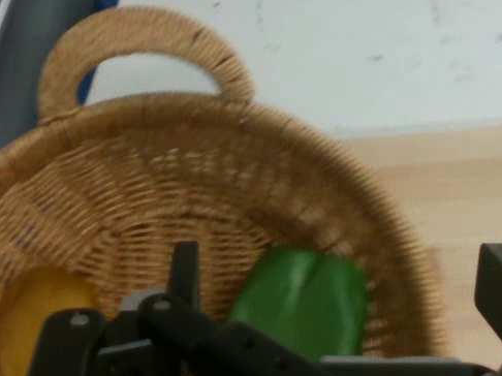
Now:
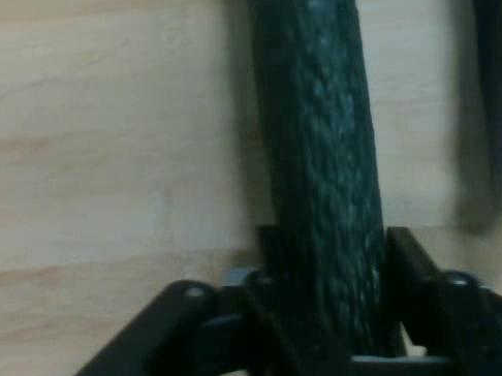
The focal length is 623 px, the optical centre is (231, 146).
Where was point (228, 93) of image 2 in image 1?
out of view
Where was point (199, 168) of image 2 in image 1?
out of view
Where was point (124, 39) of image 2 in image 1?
out of view
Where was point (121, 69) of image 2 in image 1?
out of view
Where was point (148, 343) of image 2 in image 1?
on the gripper
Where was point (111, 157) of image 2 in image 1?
out of view
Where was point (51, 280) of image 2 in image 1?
out of view
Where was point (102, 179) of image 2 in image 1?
out of view
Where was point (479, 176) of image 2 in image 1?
out of view
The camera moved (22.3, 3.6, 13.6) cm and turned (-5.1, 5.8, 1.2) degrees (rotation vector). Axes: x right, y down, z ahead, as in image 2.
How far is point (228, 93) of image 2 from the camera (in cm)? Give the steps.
Same point in image 1: out of view, so can't triangulate
Depth ≈ 23.2 cm
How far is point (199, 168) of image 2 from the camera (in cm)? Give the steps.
Same point in image 1: out of view, so can't triangulate
Depth ≈ 22.7 cm
